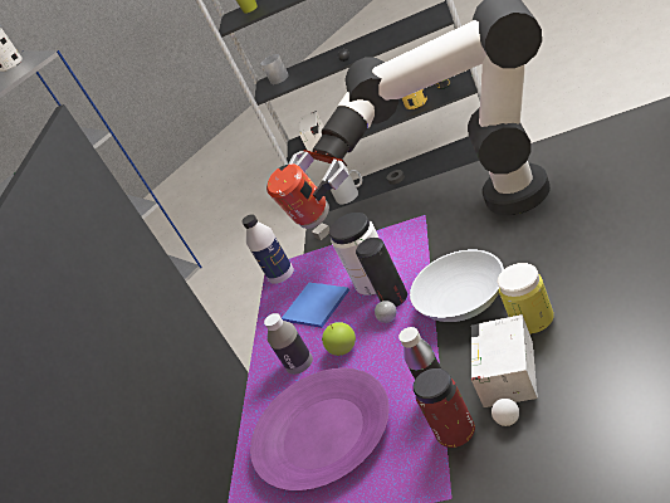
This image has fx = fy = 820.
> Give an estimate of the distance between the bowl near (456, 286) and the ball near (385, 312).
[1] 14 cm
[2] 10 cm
1
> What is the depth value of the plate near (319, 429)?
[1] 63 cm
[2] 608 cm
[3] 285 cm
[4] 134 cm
4
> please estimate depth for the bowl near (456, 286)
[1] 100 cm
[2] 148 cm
2
